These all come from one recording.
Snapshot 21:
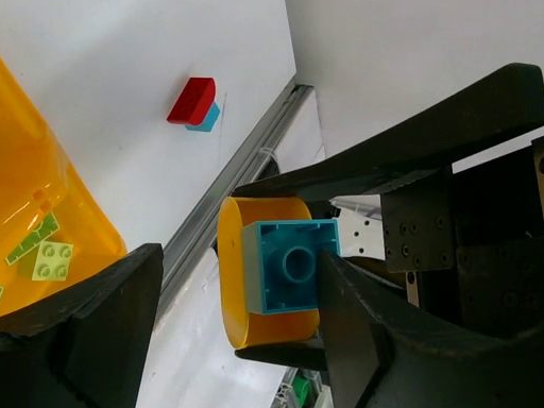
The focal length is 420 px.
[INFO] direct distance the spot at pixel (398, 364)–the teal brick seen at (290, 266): 4 inches
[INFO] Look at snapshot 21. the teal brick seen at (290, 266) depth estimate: 6 inches
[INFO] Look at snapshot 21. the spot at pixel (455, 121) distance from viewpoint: 6 inches
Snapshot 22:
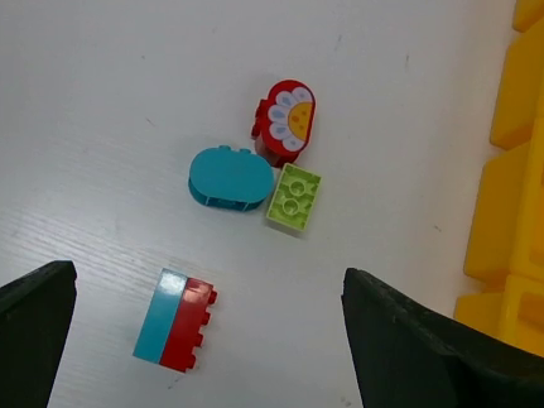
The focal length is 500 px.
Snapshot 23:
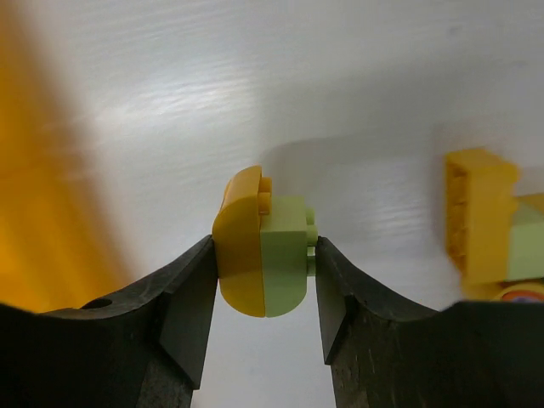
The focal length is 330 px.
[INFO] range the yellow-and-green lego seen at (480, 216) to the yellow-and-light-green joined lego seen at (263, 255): 4 inches
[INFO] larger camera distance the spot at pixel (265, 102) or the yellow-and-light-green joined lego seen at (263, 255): the spot at pixel (265, 102)
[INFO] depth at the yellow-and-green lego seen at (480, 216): 6 inches
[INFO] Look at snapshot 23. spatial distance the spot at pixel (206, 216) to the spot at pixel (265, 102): 3 inches
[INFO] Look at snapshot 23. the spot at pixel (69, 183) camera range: 8 inches
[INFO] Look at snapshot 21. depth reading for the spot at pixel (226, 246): 7 inches
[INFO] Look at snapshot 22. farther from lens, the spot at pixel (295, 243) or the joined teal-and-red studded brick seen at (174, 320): the spot at pixel (295, 243)
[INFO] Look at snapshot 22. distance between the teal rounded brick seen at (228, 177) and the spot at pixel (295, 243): 3 inches
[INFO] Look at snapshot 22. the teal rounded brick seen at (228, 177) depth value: 15 inches
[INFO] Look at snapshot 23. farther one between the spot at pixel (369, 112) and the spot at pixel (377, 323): the spot at pixel (369, 112)
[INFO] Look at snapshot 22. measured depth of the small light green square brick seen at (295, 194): 15 inches
